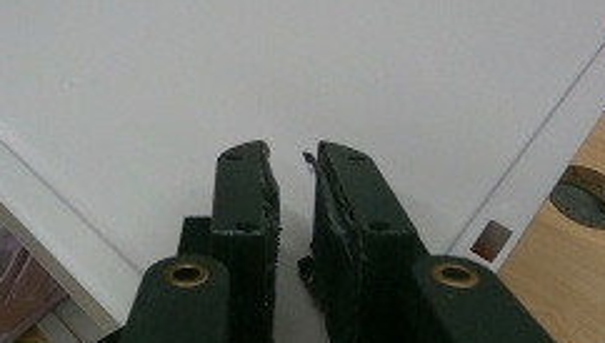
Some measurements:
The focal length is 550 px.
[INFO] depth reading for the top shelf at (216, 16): 16.0 centimeters.
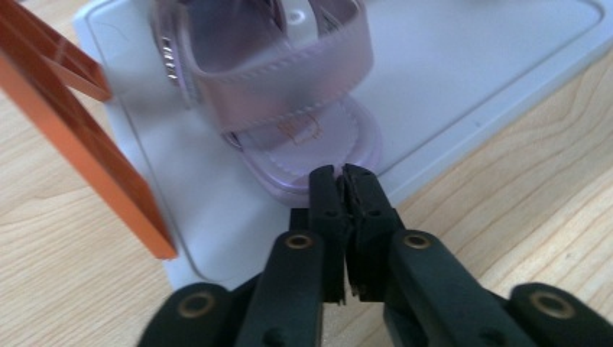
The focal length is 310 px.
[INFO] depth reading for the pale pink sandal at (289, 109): 9.7 centimeters.
